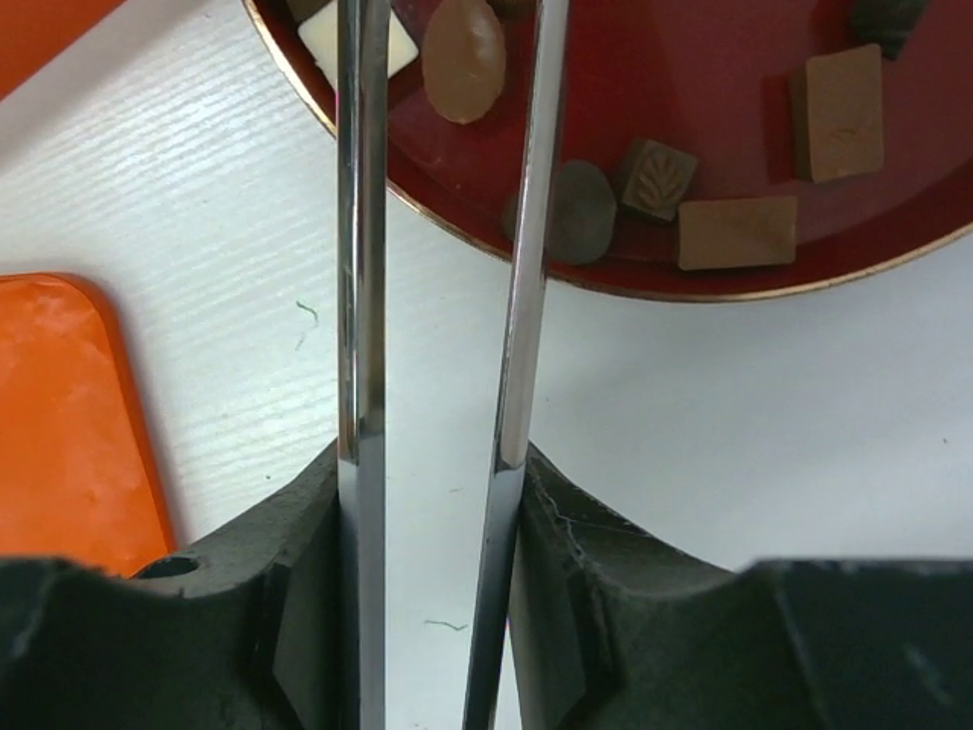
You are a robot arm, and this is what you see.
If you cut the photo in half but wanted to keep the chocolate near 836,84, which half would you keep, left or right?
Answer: right
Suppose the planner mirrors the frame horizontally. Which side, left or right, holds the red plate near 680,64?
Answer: left
